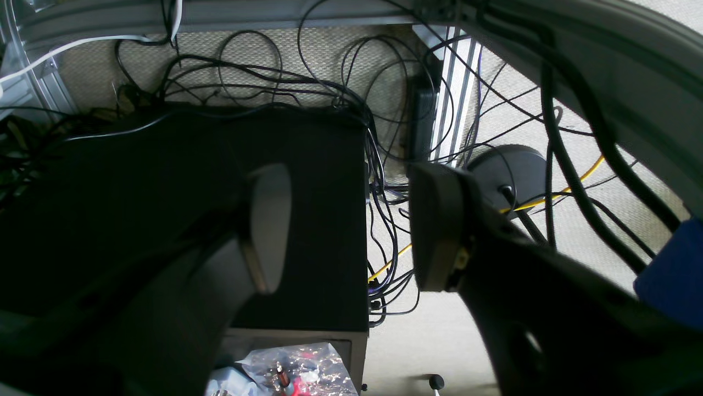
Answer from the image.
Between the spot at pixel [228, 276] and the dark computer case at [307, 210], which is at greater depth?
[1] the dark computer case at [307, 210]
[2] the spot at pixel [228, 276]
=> [1]
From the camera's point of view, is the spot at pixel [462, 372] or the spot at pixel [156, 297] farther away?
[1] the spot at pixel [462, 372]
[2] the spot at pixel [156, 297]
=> [1]
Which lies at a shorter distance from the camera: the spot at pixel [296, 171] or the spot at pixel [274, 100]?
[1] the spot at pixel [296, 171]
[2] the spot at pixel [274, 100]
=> [1]
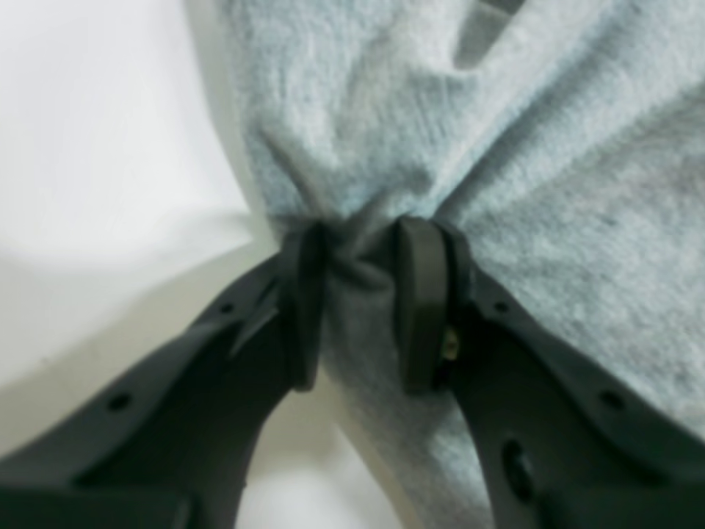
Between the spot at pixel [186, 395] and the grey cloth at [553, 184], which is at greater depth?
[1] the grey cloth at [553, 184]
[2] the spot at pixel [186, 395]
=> [1]
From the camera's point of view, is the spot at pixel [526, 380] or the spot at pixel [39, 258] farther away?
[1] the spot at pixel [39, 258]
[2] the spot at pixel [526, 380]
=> [1]
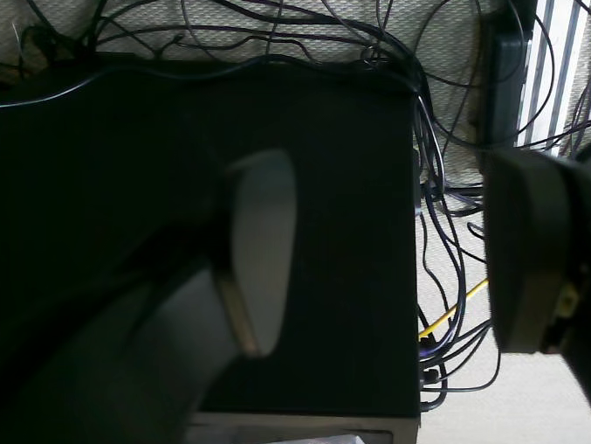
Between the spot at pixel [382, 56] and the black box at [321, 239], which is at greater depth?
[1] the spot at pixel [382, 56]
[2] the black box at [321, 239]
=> [1]
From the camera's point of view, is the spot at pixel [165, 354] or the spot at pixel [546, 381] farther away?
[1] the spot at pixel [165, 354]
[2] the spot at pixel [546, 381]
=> [2]
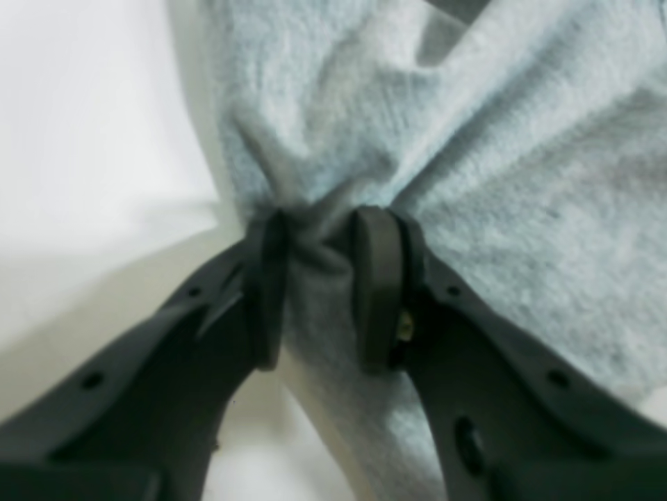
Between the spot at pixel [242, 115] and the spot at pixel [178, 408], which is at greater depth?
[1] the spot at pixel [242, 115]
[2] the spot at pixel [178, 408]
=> [1]
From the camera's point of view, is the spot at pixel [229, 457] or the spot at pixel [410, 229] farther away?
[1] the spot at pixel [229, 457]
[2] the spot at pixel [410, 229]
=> [1]
